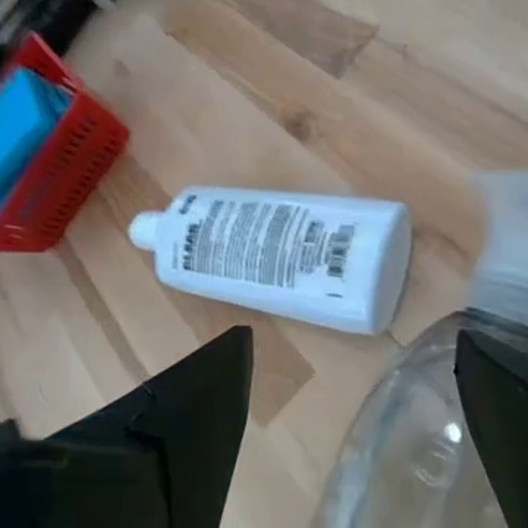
### Which side of the photo is the red basket @ 85,141 not on, right or left?
Right.

### To tow the red basket @ 85,141 closer to the centre of the photo, which side of it should the rope be tied to, left or right?
Right.

